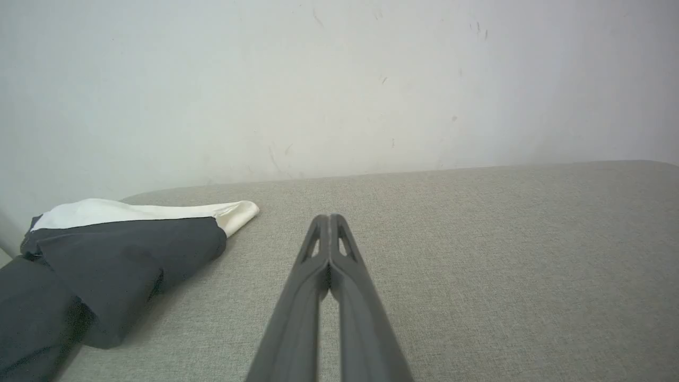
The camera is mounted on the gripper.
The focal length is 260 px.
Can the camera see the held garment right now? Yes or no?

no

Locate the garment with one point.

x=122, y=250

